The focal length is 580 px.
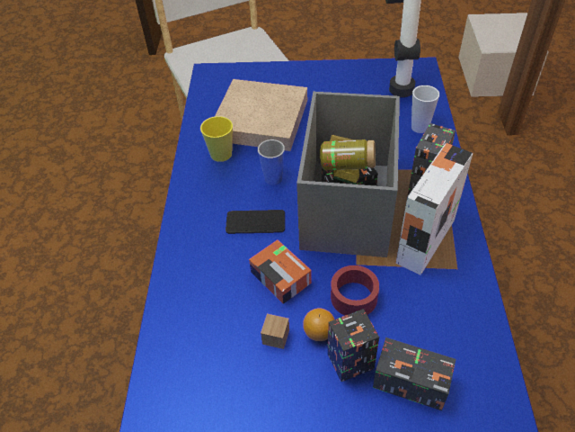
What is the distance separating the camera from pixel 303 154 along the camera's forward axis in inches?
47.65

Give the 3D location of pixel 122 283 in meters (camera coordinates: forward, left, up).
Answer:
(2.175, 0.623, -0.257)

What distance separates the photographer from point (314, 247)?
130.6 centimetres

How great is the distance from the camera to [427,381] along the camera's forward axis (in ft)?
3.365

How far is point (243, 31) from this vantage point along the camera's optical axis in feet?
8.015

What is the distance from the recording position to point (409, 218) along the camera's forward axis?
1.160 metres

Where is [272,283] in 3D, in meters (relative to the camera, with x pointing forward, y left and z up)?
(1.210, 0.031, -0.141)

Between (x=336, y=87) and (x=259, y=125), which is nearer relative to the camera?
(x=259, y=125)

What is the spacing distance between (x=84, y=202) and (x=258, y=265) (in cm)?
147.3

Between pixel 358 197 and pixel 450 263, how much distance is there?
287mm

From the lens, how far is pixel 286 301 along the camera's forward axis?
4.038ft

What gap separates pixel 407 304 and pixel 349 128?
456 millimetres

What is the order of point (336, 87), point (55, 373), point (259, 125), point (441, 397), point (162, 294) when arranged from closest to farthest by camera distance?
point (441, 397)
point (162, 294)
point (259, 125)
point (336, 87)
point (55, 373)

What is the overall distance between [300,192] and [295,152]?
0.382 m

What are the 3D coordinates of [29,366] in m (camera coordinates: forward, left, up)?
(1.965, 0.882, -0.514)

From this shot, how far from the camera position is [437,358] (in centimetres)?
105.3

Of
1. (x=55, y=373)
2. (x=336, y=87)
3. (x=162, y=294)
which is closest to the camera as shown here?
(x=162, y=294)

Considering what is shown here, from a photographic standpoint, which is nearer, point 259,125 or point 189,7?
point 259,125

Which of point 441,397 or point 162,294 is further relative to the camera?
point 162,294

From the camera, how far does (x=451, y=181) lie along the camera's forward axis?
1145mm

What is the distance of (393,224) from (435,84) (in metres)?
0.570

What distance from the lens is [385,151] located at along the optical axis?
1449 mm

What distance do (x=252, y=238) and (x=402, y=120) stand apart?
1.897ft
